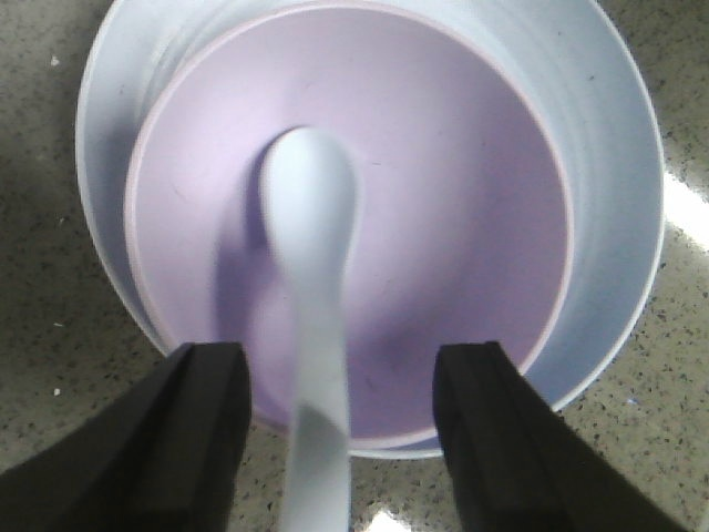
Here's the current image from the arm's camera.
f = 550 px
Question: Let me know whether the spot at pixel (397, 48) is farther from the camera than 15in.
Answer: no

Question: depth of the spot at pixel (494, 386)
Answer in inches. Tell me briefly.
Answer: Relative to the camera, the spot at pixel (494, 386) sits at a depth of 3.9in.

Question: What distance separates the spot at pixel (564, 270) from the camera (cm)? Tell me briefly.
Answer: The camera is separated from the spot at pixel (564, 270) by 17.3cm.

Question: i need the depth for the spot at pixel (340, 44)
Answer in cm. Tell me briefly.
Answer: From the viewpoint of this photo, the spot at pixel (340, 44) is 20.1cm away.

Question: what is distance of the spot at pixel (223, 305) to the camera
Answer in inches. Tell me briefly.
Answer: The depth of the spot at pixel (223, 305) is 7.5in.

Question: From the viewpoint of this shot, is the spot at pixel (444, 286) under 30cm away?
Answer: yes

